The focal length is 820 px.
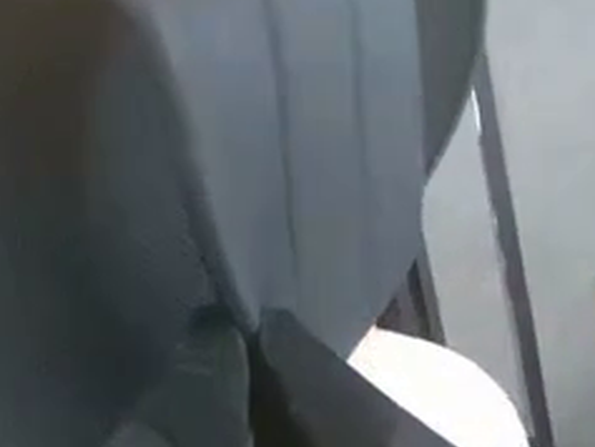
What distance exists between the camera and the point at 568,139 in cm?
204.0

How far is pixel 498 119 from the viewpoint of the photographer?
1.831m

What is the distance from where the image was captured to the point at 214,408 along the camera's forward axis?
75 mm

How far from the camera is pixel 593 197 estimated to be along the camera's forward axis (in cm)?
216.6

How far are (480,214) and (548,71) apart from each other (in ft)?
1.231

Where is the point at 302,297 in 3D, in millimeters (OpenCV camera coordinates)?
(0, 12, 130)

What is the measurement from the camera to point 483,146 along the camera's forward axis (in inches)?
71.44

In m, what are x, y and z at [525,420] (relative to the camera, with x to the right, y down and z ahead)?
(0.549, 0.484, 2.108)

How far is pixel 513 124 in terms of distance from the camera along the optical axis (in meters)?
1.872

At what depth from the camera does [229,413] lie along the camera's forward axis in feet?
0.244

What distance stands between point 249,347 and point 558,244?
2088 mm

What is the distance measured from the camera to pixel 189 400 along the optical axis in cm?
7.6

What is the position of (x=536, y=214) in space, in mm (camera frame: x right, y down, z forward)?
(541, -21, 1993)

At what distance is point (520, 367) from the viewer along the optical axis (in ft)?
6.722

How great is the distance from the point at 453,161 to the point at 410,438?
1708mm
